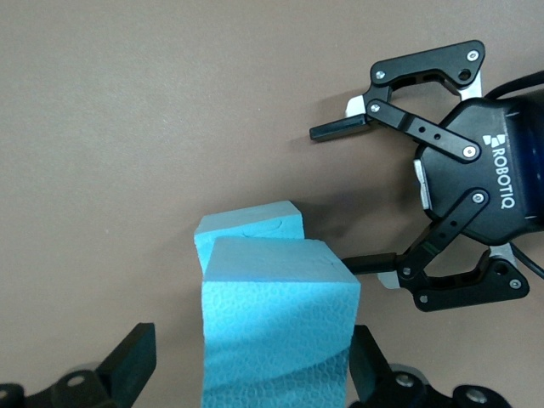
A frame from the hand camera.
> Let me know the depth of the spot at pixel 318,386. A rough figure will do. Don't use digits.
thirteen centimetres
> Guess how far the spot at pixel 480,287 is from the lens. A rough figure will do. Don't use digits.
eighteen centimetres
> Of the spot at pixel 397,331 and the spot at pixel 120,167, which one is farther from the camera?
the spot at pixel 397,331
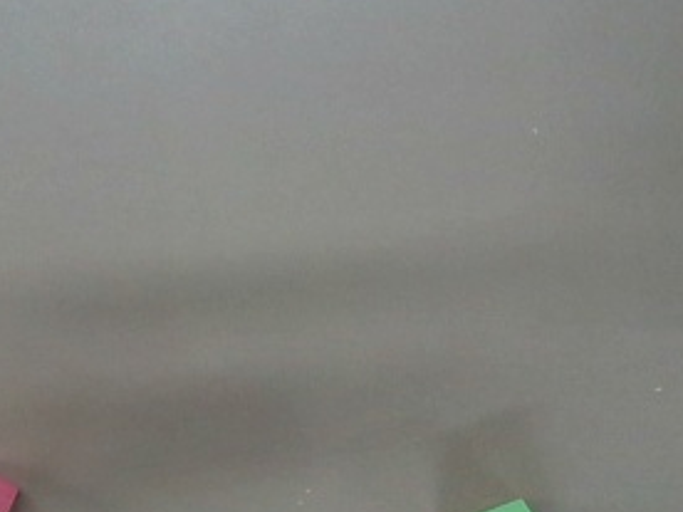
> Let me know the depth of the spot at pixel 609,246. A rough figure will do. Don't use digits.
sixty centimetres
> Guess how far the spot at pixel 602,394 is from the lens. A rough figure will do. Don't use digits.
sixty-two centimetres
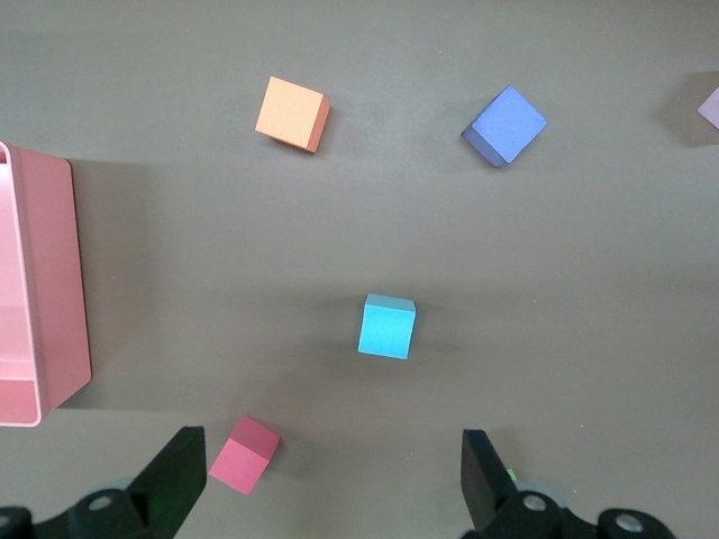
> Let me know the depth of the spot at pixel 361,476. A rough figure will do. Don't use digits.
sixty-one centimetres
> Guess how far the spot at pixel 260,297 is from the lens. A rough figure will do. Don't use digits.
fifty-seven centimetres
